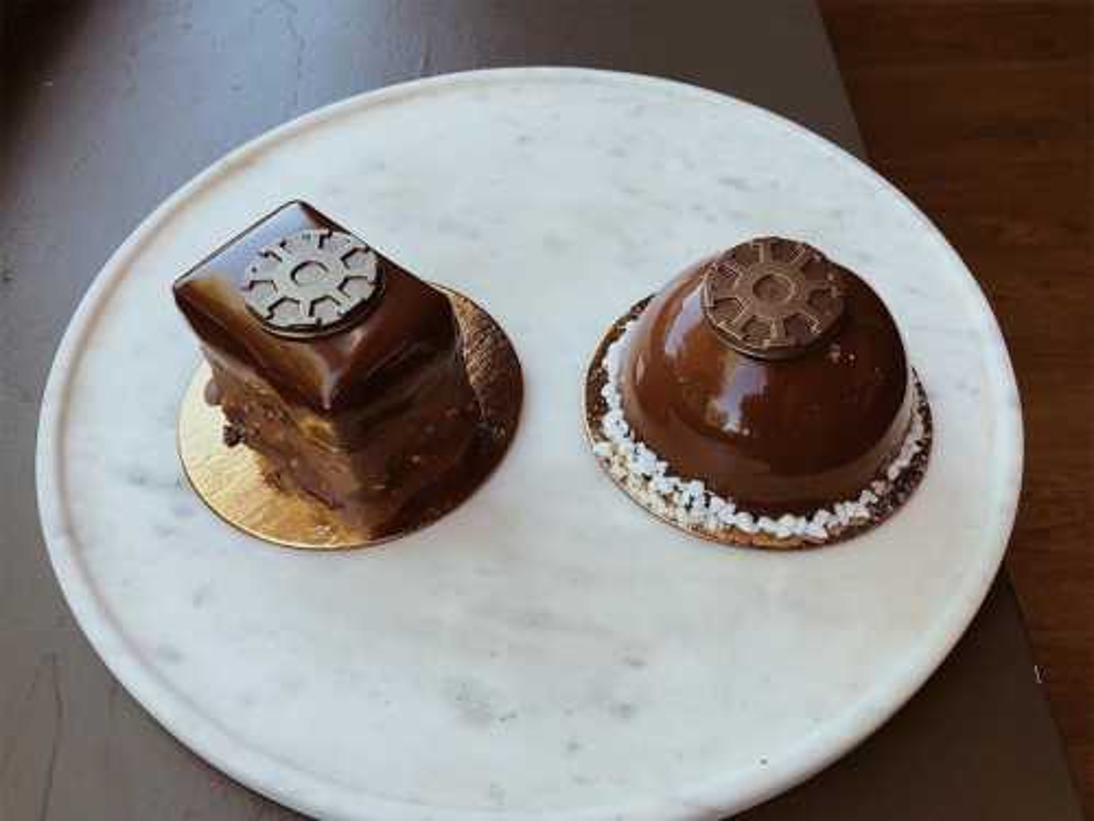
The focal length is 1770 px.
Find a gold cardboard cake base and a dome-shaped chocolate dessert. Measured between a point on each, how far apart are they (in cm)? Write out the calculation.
Gold cardboard cake base: at (734, 533), depth ≈ 44.6 cm
Dome-shaped chocolate dessert: at (762, 397), depth ≈ 42.1 cm
Offset across the image ≈ 3.4 cm
Depth offset = 44.6 - 42.1 = 2.5 cm
Distance = sqrt(offset across the image^2 + depth offset^2) = sqrt(3.4^2 + 2.5^2) = 4.2 cm
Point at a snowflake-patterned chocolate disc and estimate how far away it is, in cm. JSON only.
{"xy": [773, 296], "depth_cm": 42.3}
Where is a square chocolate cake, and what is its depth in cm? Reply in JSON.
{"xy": [331, 364], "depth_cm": 40.8}
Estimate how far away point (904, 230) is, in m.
0.510
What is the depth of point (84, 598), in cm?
44.2
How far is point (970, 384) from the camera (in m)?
0.476
